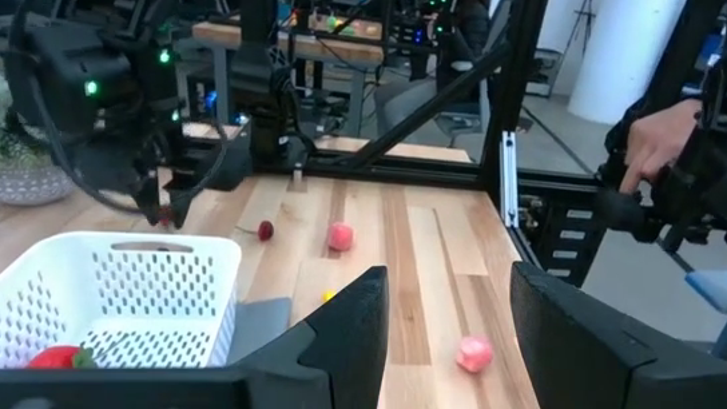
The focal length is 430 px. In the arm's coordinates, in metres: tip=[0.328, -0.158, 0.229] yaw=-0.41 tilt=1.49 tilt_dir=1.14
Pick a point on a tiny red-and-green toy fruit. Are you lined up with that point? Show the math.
Tiny red-and-green toy fruit: at (60, 356)
Going straight down, the gripper lands: below the image
Error right in the image ~ -0.221 m
Error up in the image ~ 0.136 m
Image right, in the arm's axes = (cos(yaw), sin(yaw)) = (cos(-0.41), sin(-0.41)) = (0.917, -0.399)
Image up, in the arm's axes = (-sin(yaw), cos(yaw)) = (0.399, 0.917)
Move = error right * image right + error up * image up = -0.221 * (0.917, -0.399) + 0.136 * (0.399, 0.917) = (-0.148, 0.213) m
Target = tip + move = (0.328, -0.158) + (-0.148, 0.213) = (0.180, 0.055) m
Distance to move = sqrt((-0.148)**2 + 0.213**2) = 0.259 m
Lined up (within 0.02 m)? 0.259 >= 0.02, so no
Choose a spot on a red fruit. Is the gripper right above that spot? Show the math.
Red fruit: at (265, 229)
Going straight down, the gripper lands: below the image
Error right in the image ~ -0.145 m
Error up in the image ~ 0.361 m
Image right, in the arm's axes = (cos(yaw), sin(yaw)) = (cos(-0.41), sin(-0.41)) = (0.917, -0.399)
Image up, in the arm's axes = (-sin(yaw), cos(yaw)) = (0.399, 0.917)
Move = error right * image right + error up * image up = -0.145 * (0.917, -0.399) + 0.361 * (0.399, 0.917) = (0.011, 0.389) m
Target = tip + move = (0.328, -0.158) + (0.011, 0.389) = (0.339, 0.231) m
Distance to move = sqrt(0.011**2 + 0.389**2) = 0.389 m
Lined up (within 0.02 m)? 0.389 >= 0.02, so no
